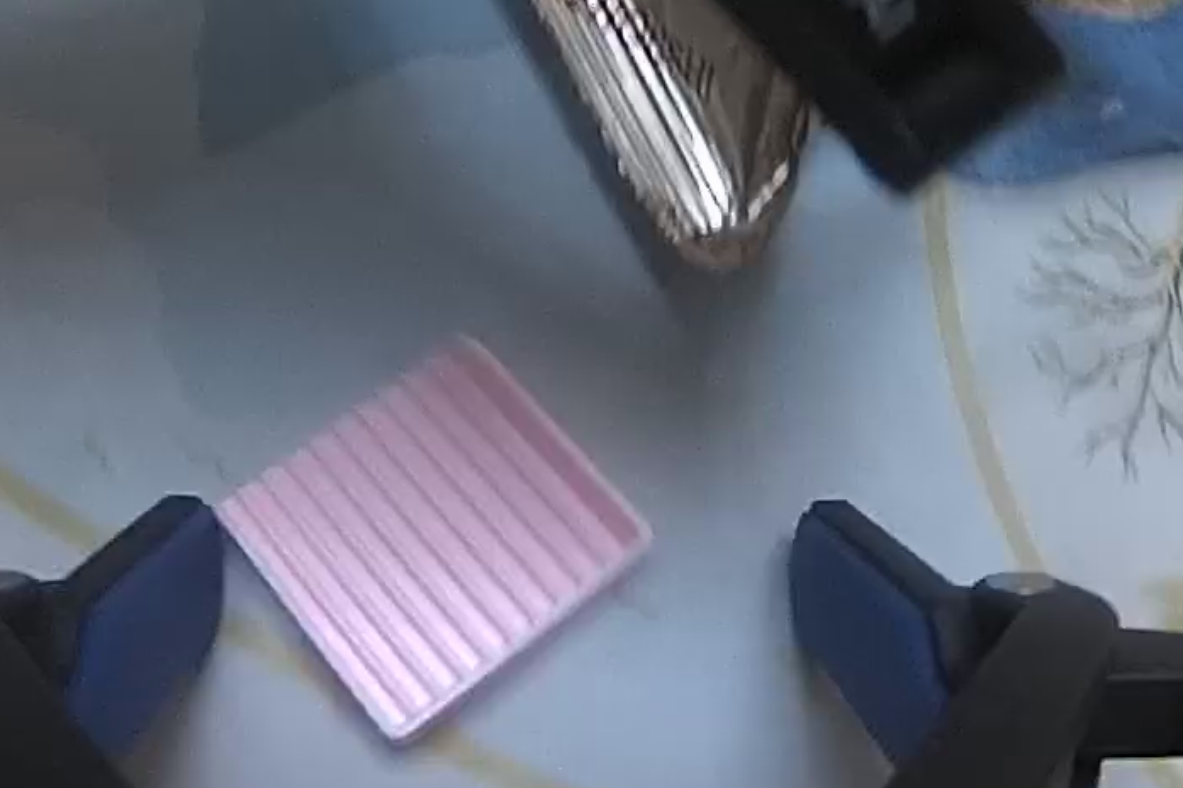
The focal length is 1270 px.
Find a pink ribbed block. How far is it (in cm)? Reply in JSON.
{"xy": [442, 523], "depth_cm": 16.7}
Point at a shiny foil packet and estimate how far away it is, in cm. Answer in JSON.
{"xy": [688, 102], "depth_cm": 18.6}
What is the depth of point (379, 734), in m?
0.15
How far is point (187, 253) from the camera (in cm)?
18.9
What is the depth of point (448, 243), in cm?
19.1
